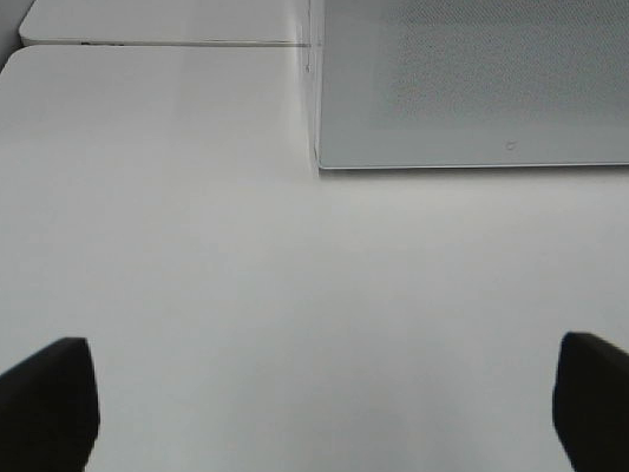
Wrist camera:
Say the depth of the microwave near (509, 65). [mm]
approx. 433 mm
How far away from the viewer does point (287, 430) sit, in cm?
approx. 36.1 cm
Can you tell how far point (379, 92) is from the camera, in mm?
approx. 441 mm
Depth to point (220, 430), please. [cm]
approx. 36.3 cm
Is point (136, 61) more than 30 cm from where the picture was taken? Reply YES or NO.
YES
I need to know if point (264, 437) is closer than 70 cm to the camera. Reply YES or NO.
YES
